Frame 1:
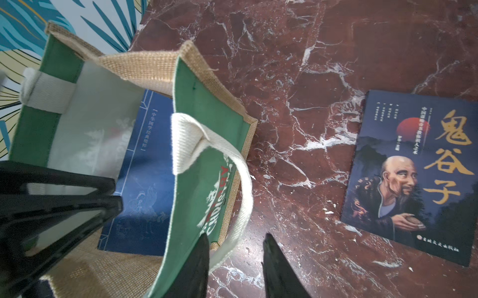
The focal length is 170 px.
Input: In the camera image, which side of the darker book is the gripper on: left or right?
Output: Left.
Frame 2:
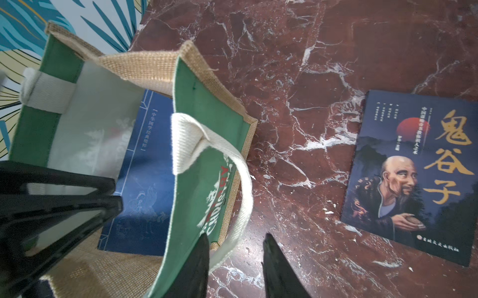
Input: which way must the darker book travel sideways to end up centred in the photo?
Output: Left.
